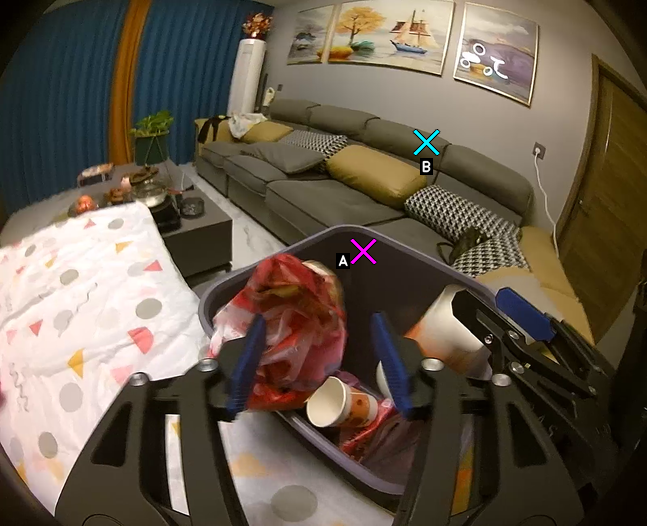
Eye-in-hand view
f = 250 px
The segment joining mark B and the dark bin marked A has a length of 147 centimetres.
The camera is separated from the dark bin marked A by 32 centimetres.
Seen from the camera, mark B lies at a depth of 140 centimetres.
